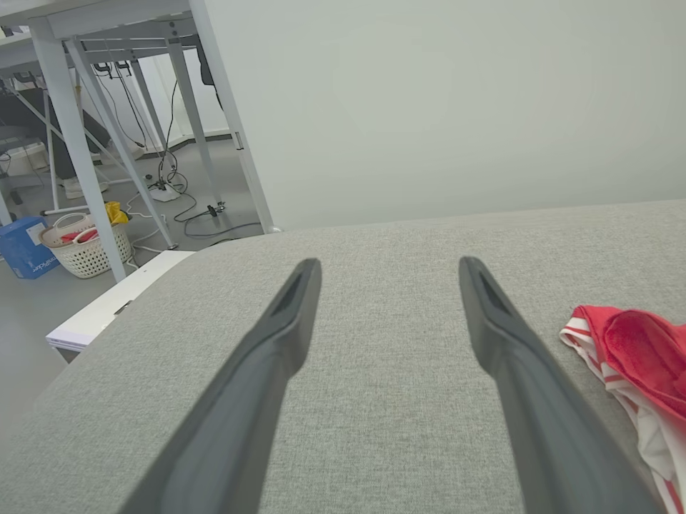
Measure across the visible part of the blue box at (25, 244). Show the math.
Physical span ≈ 22.5 cm
Opposite edges: (14, 221), (41, 274)
Span in the image = sqrt((41 - 14)^2 + (274 - 221)^2) = 59 px
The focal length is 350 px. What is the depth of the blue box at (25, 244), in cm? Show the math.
Depth = focal length * physical span / span in the image = 350 * 22.5 / 59 = 133.5 cm
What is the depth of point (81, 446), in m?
0.239
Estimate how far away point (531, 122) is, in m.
0.581
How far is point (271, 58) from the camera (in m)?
0.590
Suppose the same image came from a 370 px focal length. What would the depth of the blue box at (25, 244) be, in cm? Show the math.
Depth = focal length * physical span / span in the image = 370 * 22.5 / 59 = 141.1 cm
